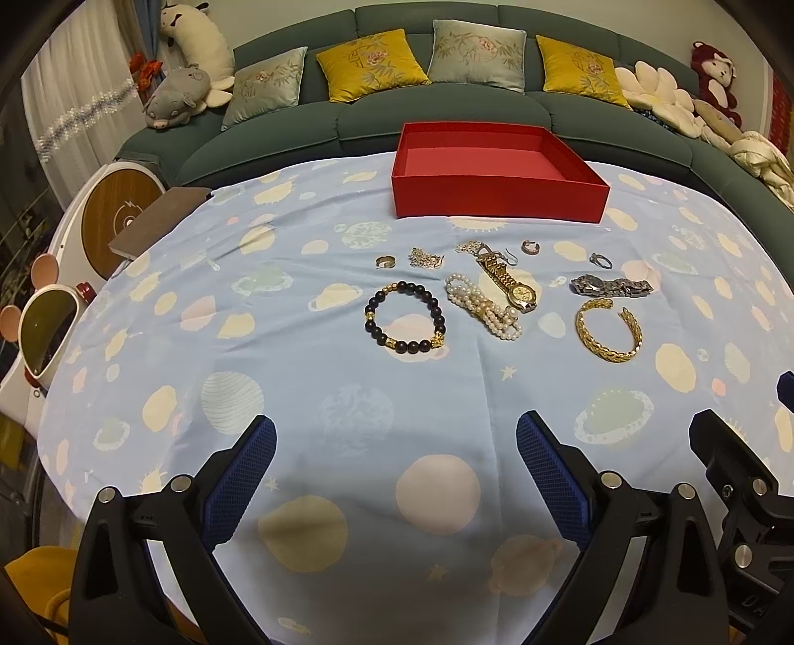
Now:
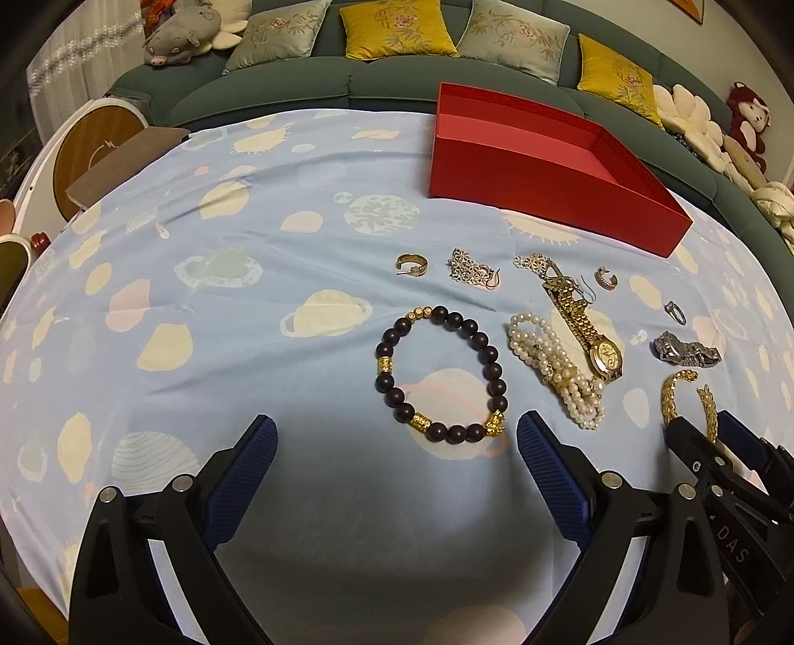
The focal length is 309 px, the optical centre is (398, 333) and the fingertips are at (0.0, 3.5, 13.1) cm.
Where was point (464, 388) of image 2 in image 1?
[418, 323]
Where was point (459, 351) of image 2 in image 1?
[415, 304]
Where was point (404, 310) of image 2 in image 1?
[381, 287]
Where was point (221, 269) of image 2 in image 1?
[264, 281]
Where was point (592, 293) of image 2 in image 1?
[515, 258]
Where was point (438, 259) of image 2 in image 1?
[403, 256]
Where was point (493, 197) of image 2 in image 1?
[443, 209]
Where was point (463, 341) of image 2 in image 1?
[418, 299]
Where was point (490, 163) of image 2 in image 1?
[436, 186]
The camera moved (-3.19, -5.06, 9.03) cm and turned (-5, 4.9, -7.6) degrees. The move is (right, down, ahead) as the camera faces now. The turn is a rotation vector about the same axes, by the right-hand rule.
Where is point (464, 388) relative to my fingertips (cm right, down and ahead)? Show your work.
In image 1: (418, 323)
Lens distortion: small
Corrected for the turn = (418, 323) rotated by (5, -4.9, 7.6) degrees = (395, 297)
Disparity in y = 297 - 388 = -91 px
Pixels from centre = 297 - 333 = -36 px
Depth = (focal length · move down - pixels from centre · move ahead) / disparity = (309 · (-5.06) - (-36) · 9.03) / (-91) = (-1563.54 - (-325.08)) / (-91) = -1238.46 / (-91) = 13.6 cm
Right of the camera = (x - centre x) · depth / focal length = (464 - 398) · 13.6 / 309 = 2.9 cm
Down from the camera = (y - centre y) · depth / focal length = (388 - 333) · 13.6 / 309 = 2.4 cm
From the fingertips = (right, down, depth) - fingertips = (2.9, 2.4, 13.6) - (0.0, 3.5, 13.1) = (2.9, -1.1, 0.5) cm
If I closed now, would that point be between the fingertips? maybe
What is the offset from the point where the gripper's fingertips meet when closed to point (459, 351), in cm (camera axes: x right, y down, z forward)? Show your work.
In image 1: (415, 304)
Lens distortion: small
Corrected for the turn = (415, 304) rotated by (5, -4.9, 7.6) degrees = (394, 277)
Disparity in y = 277 - 351 = -74 px
Pixels from centre = 277 - 333 = -56 px
Depth = (focal length · move down - pixels from centre · move ahead) / disparity = (309 · (-5.06) - (-56) · 9.03) / (-74) = (-1563.54 - (-505.68)) / (-74) = -1057.86 / (-74) = 14.3 cm
Right of the camera = (x - centre x) · depth / focal length = (459 - 398) · 14.3 / 309 = 2.8 cm
Down from the camera = (y - centre y) · depth / focal length = (351 - 333) · 14.3 / 309 = 0.8 cm
From the fingertips = (right, down, depth) - fingertips = (2.8, 0.8, 14.3) - (0.0, 3.5, 13.1) = (2.8, -2.7, 1.2) cm
If I closed now, would that point be between the fingertips? no
